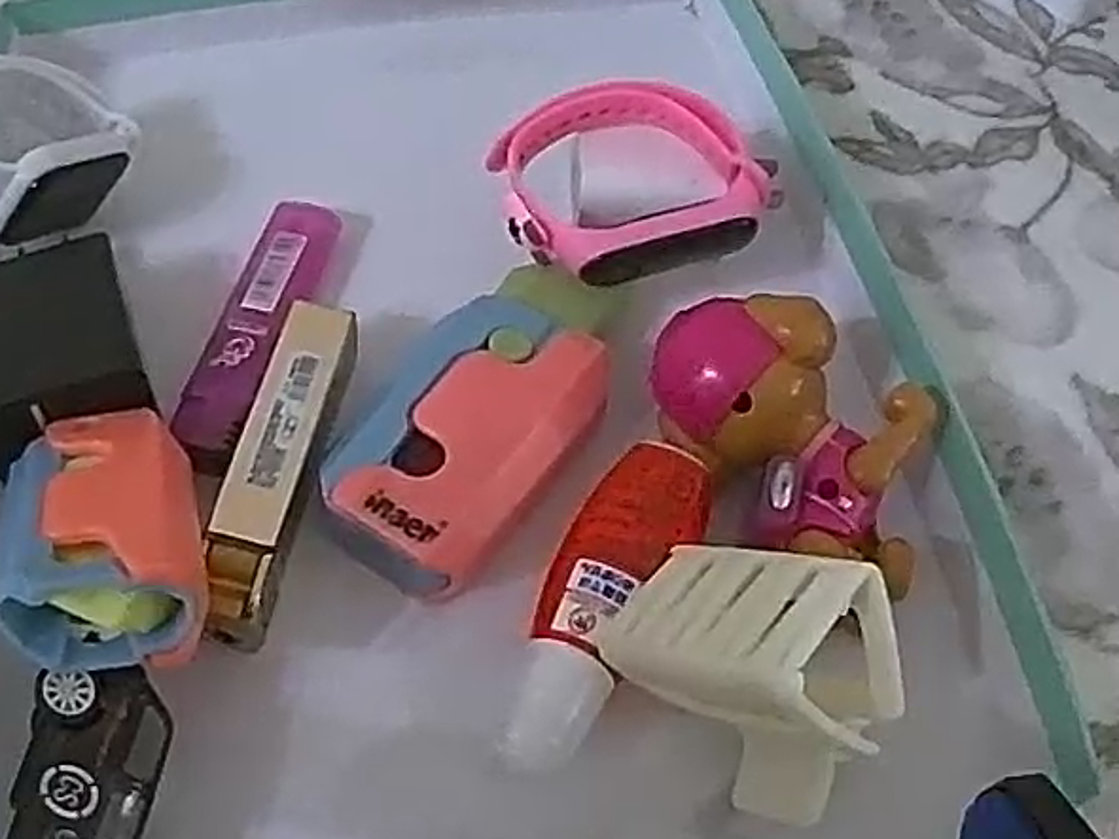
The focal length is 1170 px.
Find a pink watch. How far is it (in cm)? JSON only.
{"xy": [712, 224], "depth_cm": 26.9}
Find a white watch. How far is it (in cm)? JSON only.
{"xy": [29, 163], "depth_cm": 27.4}
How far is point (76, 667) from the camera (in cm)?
20.5
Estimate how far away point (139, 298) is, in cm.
30.1
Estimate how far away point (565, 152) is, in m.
0.332
